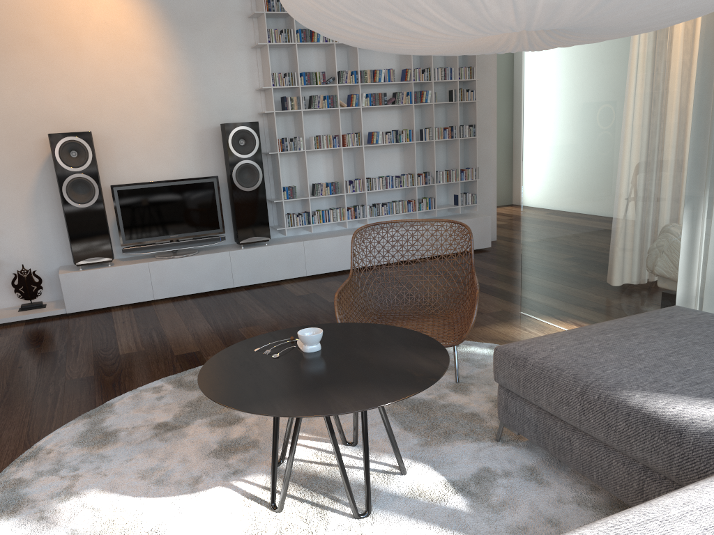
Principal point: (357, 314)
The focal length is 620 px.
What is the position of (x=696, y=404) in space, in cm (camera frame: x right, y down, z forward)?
(94, 25, 170)

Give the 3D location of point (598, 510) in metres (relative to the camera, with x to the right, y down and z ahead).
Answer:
(0.77, 0.63, 1.96)

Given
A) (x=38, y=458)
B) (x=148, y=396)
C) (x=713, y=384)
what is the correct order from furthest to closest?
1. (x=148, y=396)
2. (x=38, y=458)
3. (x=713, y=384)

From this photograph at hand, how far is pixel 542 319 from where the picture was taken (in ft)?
12.6

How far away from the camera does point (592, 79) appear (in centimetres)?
315

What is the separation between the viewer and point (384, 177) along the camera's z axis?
5.61 m

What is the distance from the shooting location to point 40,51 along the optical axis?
4504 millimetres

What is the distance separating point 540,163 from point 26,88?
3695 millimetres

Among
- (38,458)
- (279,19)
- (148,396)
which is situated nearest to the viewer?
(38,458)

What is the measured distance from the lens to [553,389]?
6.70 ft

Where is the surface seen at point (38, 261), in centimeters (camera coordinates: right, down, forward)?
(-249, -41, 483)

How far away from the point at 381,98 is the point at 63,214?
2.81 meters

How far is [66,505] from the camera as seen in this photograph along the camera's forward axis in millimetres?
2188

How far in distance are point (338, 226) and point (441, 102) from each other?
5.08ft

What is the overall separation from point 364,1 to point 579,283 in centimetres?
242

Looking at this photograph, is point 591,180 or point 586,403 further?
point 591,180

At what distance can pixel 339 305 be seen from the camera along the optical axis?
3.08 m

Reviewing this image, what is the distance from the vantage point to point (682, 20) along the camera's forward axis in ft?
5.81

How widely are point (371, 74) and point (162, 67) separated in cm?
172

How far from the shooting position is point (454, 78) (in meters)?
5.69

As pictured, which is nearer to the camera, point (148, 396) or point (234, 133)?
point (148, 396)

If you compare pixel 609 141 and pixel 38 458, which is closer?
pixel 38 458

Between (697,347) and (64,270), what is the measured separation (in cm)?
431
